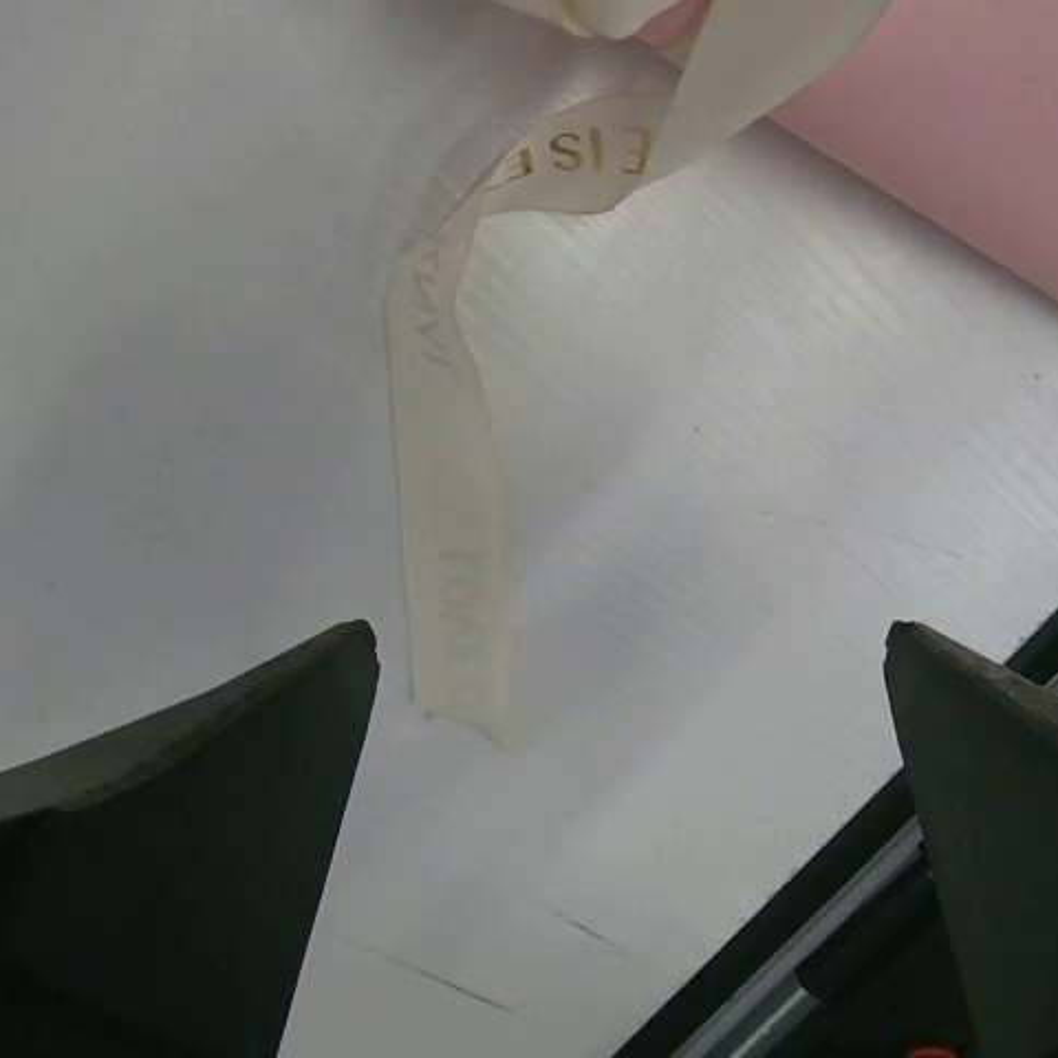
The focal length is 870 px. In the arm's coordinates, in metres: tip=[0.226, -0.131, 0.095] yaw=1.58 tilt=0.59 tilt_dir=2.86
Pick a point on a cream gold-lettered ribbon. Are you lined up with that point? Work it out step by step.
Cream gold-lettered ribbon: pixel (761, 49)
Spot straight below the gripper: (576, 517)
Error right in the picture ≈ 0.026 m
Error up in the picture ≈ 0.096 m
Picture right, in the arm's axes = (cos(yaw), sin(yaw)) = (cos(1.58), sin(1.58)) = (-0.009, 1.000)
Picture up, in the arm's axes = (-sin(yaw), cos(yaw)) = (-1.000, -0.009)
Move = error right × picture right + error up × picture up = 0.026 × (-0.009, 1.000) + 0.096 × (-1.000, -0.009) = (-0.096, 0.025) m
Goal = tip + move = (0.226, -0.131) + (-0.096, 0.025) = (0.130, -0.106) m
Distance to move = √((-0.096)² + 0.025²) = 0.099 m
Lined up (within 0.02 m)? 0.099 ≥ 0.02, so no
